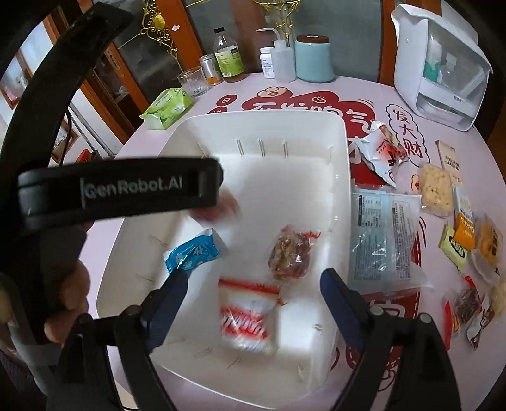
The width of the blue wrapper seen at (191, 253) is 1.4 inches.
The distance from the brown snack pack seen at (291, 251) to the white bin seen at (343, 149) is 5.0 inches.
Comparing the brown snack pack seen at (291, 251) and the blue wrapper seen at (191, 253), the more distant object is the blue wrapper.
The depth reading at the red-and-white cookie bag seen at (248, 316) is 7.3 inches.
